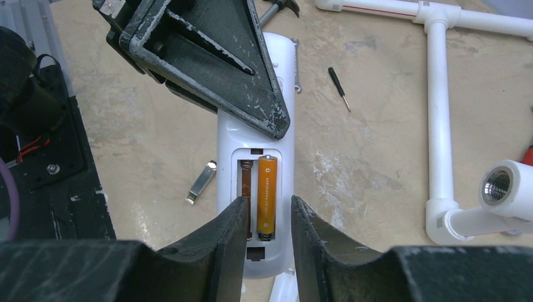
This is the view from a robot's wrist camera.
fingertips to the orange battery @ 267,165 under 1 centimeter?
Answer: No
